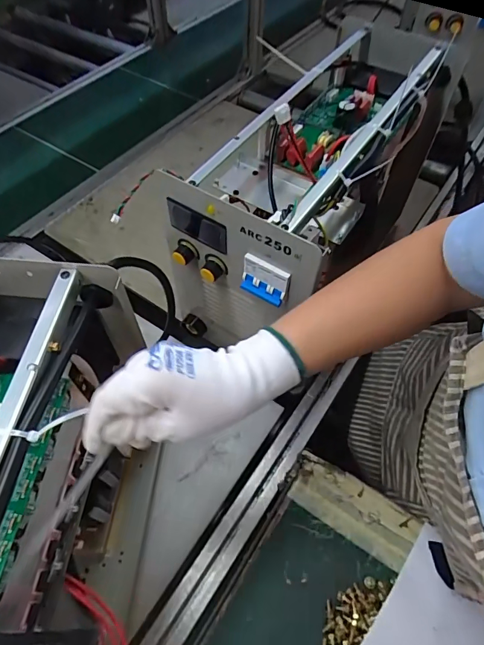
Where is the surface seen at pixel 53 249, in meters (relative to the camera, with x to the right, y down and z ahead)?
(-0.358, -0.139, 0.765)

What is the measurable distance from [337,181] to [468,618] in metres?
0.49

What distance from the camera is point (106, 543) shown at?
0.48 meters

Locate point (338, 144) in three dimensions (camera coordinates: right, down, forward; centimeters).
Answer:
(11.6, -21.4, 48.4)

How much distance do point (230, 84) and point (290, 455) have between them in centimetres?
99.2

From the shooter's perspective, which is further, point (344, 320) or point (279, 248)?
point (279, 248)

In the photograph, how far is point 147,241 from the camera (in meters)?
0.83

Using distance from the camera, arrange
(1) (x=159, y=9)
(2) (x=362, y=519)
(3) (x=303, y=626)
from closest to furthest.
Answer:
(3) (x=303, y=626)
(2) (x=362, y=519)
(1) (x=159, y=9)

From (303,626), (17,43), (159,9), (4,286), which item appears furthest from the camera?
(17,43)

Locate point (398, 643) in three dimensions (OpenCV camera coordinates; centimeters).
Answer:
(16.4, 33.8, 42.3)

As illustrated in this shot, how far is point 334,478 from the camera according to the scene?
52.8cm

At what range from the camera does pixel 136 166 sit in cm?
92.6

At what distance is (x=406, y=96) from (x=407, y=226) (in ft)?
1.21

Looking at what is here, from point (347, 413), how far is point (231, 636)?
586 millimetres

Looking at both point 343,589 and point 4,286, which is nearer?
point 4,286

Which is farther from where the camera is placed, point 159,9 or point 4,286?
point 159,9

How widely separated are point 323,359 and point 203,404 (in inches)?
4.06

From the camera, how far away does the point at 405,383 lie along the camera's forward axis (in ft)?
1.92

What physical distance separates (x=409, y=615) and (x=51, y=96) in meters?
1.41

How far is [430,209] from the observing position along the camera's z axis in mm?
875

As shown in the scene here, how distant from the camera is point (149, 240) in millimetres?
835

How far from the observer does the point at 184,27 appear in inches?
51.93

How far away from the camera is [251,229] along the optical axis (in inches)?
15.33
